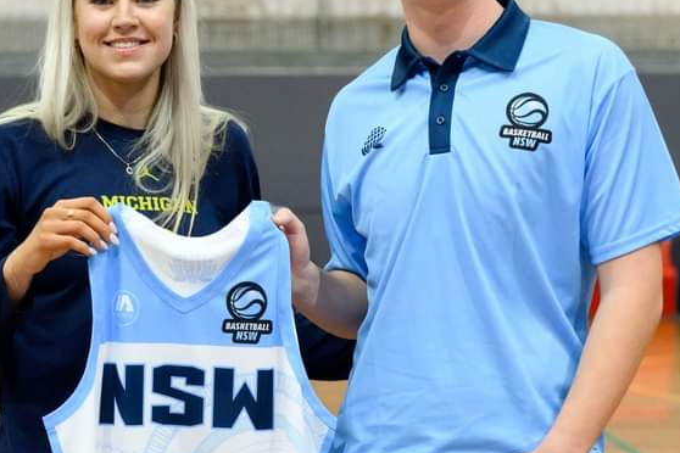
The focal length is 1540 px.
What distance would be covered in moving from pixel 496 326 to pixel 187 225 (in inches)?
22.9

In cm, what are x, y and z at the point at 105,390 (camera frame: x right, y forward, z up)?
(-36, 238, -25)

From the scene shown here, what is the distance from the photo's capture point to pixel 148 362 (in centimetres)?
239

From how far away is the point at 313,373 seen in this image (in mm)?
2559

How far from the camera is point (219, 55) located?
1466 cm

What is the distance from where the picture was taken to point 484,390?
2.15 meters

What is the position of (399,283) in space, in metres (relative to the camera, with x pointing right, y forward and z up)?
(0.08, 2.19, -0.08)

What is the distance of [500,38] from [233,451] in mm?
750

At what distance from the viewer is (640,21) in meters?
14.8

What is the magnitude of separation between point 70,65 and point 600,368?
0.97 metres

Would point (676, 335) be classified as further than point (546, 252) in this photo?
Yes

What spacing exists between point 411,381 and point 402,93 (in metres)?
0.43

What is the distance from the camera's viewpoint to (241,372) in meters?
2.39

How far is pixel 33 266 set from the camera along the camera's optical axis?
2296mm

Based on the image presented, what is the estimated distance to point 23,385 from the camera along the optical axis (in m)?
2.41

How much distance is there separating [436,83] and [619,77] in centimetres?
26

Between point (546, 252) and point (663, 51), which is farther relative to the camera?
point (663, 51)

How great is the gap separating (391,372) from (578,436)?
281mm

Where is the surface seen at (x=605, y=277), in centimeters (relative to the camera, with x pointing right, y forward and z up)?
(37, 218, -7)

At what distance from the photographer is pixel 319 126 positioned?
48.0 feet
